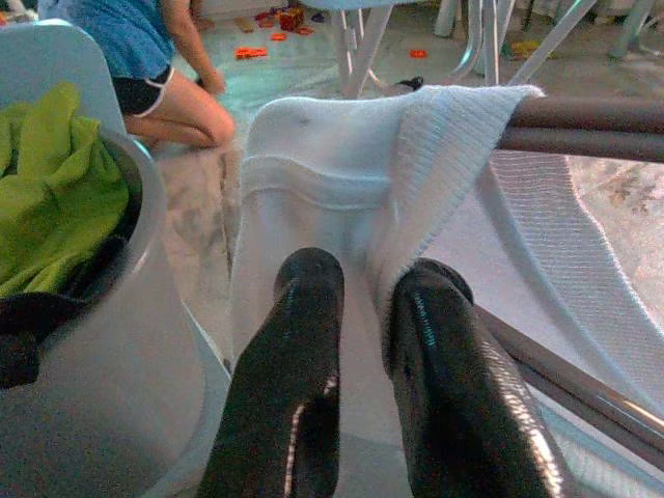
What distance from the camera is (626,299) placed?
0.388ft

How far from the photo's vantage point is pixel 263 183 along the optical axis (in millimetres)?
115

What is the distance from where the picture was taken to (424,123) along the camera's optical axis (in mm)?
81

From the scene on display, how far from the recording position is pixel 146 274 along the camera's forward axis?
0.852 feet

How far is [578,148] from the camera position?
72mm

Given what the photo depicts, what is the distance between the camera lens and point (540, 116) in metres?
0.072

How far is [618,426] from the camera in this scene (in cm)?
10.1

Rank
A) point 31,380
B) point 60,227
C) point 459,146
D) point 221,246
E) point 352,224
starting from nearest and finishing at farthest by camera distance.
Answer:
1. point 459,146
2. point 352,224
3. point 31,380
4. point 60,227
5. point 221,246

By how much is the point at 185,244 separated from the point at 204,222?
3.41 inches

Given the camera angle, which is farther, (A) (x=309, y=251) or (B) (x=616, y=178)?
(B) (x=616, y=178)

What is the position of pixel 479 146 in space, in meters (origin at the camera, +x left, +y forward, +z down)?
(-0.025, 0.074, -0.018)

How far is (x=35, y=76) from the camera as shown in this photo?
0.401 m

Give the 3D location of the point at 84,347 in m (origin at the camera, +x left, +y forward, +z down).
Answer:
(0.133, 0.221, 0.052)

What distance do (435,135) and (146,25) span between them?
1.264m

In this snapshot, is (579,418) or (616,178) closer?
(579,418)

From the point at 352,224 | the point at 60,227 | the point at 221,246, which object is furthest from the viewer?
the point at 221,246

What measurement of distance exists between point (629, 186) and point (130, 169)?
1.342 m

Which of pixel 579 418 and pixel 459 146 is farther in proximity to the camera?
pixel 579 418

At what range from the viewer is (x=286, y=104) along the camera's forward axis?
0.108m

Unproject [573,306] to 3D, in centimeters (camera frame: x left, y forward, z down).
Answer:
(-6.7, 12.0, 1.7)

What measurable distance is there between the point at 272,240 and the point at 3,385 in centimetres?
15.4

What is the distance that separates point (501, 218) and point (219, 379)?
50.8cm

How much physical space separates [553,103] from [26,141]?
39.6cm
